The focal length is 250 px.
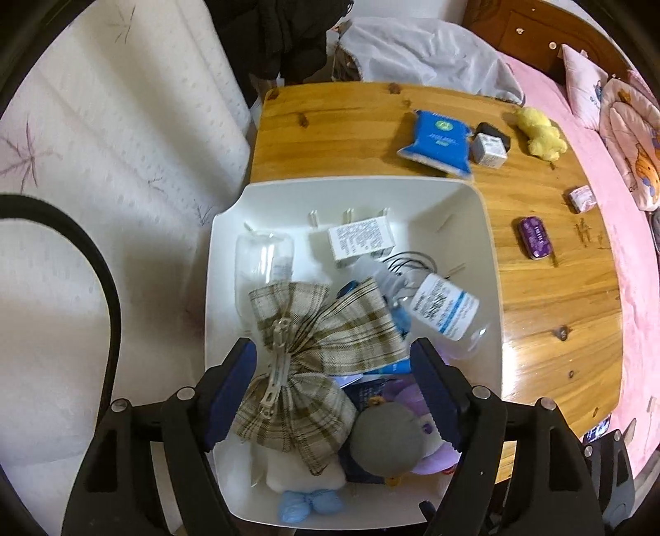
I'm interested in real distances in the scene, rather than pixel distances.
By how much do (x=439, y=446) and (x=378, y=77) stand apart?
0.684 metres

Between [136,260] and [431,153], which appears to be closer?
[136,260]

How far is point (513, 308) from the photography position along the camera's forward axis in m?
0.231

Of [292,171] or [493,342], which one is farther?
[292,171]

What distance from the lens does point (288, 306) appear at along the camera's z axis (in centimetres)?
17.9

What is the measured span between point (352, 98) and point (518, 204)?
0.939 feet

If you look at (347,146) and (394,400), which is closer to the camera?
(394,400)

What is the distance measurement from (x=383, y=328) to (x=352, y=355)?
0.030m

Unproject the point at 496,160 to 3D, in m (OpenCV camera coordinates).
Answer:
(0.223, -0.148, 0.261)

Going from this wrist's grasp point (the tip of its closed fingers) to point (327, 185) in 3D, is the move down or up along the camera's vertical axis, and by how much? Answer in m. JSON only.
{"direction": "up", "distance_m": 0.107}

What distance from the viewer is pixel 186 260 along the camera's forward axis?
235mm

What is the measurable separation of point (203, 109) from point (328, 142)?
0.161 metres

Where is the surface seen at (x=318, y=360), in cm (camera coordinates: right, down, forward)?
(-0.8, 6.3, 17.0)

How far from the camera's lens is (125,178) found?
13.2 cm

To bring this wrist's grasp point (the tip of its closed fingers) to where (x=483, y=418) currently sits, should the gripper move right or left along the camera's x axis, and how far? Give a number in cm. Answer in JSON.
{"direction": "right", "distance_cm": 4.7}

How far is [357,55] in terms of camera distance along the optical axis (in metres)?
0.436

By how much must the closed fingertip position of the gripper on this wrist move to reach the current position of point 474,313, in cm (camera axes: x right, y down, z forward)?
(10.3, -0.5, 2.7)

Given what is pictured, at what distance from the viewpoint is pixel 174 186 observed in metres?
0.289

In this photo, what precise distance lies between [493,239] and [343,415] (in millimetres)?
250

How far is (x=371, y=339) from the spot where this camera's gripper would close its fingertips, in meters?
0.061

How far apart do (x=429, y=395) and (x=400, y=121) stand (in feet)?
1.135

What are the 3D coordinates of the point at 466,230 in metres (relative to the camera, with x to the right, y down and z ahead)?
(0.125, -0.037, 0.206)

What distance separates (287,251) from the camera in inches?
9.57

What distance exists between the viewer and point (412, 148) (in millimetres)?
250

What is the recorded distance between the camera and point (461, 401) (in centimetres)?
6.7
